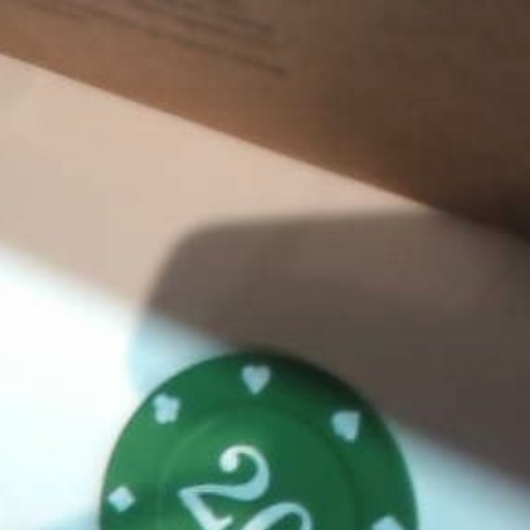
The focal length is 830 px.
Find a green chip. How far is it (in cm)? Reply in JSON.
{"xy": [262, 521], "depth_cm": 10.1}
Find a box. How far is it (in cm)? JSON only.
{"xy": [465, 6], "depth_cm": 6.0}
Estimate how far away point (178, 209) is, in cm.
11.5
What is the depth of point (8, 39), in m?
0.121
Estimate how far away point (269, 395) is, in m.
0.104
